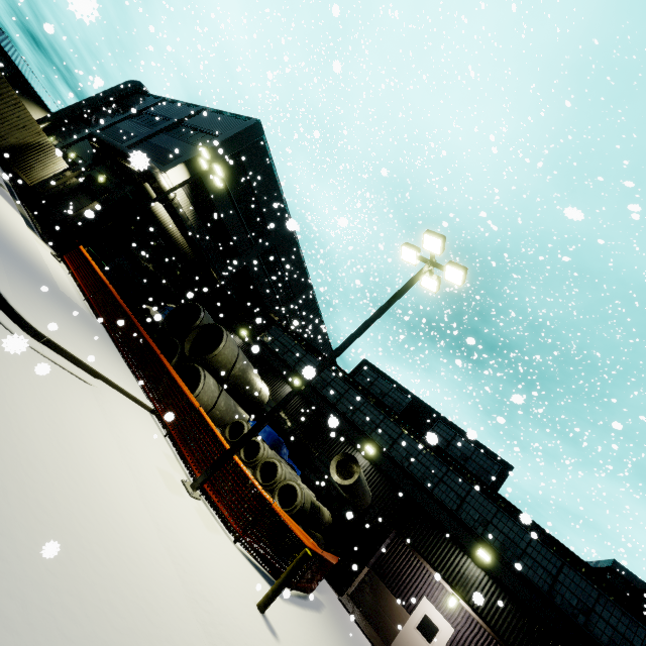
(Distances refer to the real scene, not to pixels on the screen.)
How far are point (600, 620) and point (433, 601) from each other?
5.93 metres

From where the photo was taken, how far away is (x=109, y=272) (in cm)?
2066

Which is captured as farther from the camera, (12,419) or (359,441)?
(359,441)

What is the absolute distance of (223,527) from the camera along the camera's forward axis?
804 cm

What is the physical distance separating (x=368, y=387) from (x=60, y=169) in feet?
78.6

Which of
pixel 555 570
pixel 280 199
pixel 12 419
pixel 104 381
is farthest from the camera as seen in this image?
pixel 280 199

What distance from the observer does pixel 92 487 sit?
4.91 meters

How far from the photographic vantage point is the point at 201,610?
15.8 feet

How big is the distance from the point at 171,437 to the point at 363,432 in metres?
10.6

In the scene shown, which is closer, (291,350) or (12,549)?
(12,549)

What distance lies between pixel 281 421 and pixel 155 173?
16036mm

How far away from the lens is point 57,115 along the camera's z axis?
31.7 meters

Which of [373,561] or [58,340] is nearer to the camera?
[58,340]

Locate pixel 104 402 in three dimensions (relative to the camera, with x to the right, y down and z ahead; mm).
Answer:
(-5228, 1895, 7727)

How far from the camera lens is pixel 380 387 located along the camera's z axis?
2219 centimetres

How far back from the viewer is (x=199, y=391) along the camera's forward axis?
40.7 feet

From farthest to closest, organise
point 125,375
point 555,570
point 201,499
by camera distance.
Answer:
1. point 555,570
2. point 125,375
3. point 201,499

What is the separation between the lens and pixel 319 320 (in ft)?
128

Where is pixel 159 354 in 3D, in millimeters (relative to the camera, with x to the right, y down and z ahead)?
(-5796, 1130, 11484)

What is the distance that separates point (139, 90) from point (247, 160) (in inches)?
913

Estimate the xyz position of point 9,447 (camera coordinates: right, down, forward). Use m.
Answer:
(-3.93, 1.56, 4.05)

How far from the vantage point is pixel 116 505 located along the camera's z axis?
510 cm

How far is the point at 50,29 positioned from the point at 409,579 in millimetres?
22092
